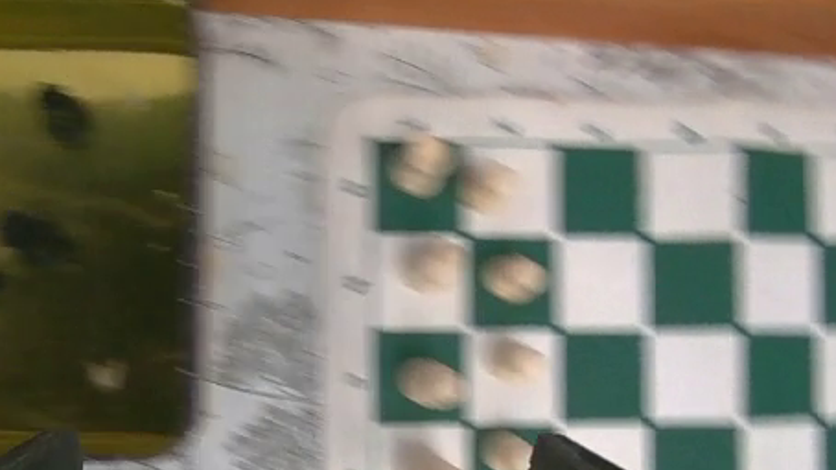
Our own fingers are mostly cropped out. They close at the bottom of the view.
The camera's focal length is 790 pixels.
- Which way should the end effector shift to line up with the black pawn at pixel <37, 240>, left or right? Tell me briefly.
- Left, that's it.
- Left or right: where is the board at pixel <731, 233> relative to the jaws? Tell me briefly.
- Going by the photo, right.
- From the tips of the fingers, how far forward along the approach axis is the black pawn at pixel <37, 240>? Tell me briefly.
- 6 inches forward.
